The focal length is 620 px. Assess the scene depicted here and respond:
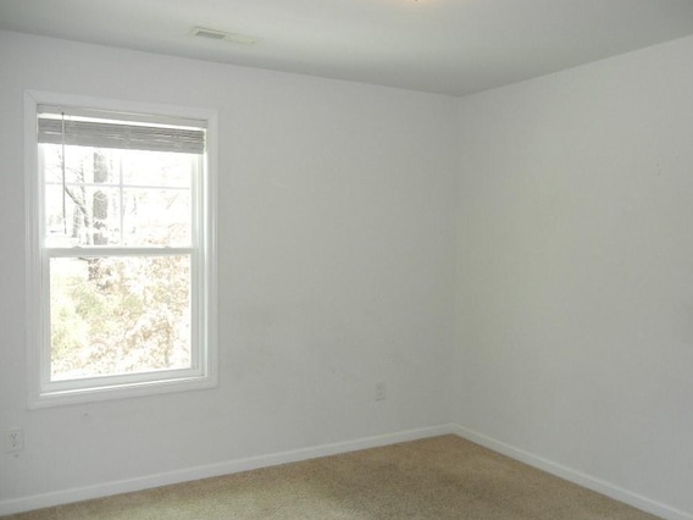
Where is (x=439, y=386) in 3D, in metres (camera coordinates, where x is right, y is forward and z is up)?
(0.67, 4.51, -0.91)

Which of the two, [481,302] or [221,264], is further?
[481,302]

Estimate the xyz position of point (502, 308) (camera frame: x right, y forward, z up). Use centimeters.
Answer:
(103, 415, -32)

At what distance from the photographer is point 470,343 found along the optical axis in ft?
14.5

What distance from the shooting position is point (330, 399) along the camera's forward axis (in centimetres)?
406

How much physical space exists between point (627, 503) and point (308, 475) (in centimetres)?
177

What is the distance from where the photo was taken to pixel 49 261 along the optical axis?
3.27m

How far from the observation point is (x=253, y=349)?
12.4 ft

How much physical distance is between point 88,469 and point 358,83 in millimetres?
2789

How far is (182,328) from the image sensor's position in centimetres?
368

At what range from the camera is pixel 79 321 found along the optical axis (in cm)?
338

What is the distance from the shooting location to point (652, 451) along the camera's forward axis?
3.24m

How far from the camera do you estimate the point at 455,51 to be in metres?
3.31

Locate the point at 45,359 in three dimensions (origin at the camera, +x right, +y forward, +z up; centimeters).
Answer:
(-157, 326, -52)

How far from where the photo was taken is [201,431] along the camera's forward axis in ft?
11.9

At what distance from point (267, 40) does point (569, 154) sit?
1.85 meters

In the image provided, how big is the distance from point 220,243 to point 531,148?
2.01 m

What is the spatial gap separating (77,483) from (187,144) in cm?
192

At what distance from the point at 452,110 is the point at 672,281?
6.55ft

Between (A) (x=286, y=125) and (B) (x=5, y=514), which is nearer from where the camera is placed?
(B) (x=5, y=514)

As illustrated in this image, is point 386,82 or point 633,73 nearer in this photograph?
point 633,73
